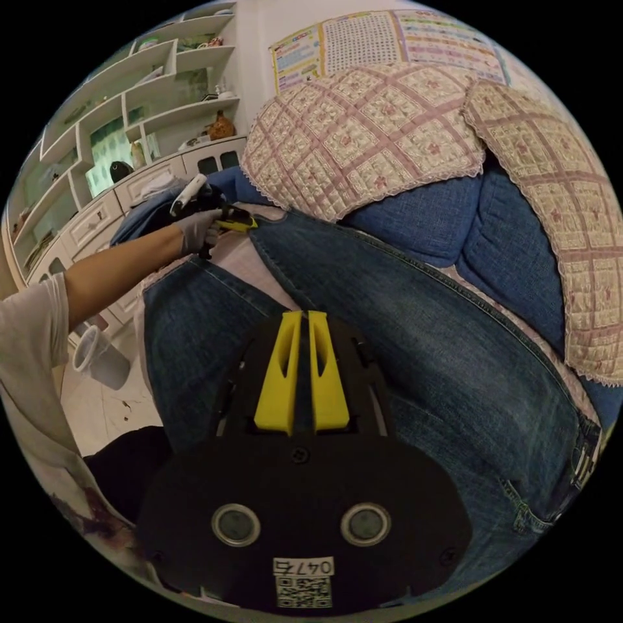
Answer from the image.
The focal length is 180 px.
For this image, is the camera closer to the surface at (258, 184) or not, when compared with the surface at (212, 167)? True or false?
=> true
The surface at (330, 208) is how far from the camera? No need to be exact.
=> From the lens, the surface at (330, 208) is about 60 centimetres away.
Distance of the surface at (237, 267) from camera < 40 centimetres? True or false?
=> false
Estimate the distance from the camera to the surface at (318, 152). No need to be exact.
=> The estimated depth of the surface at (318, 152) from the camera is 53 centimetres.
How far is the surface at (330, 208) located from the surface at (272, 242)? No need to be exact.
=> The direct distance between the surface at (330, 208) and the surface at (272, 242) works out to 25 centimetres.
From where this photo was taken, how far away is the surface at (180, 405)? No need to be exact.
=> The estimated depth of the surface at (180, 405) from the camera is 27 centimetres.
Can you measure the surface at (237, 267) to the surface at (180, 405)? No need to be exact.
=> The distance separating the surface at (237, 267) and the surface at (180, 405) is roughly 42 centimetres.
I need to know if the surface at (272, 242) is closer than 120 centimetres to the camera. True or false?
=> true
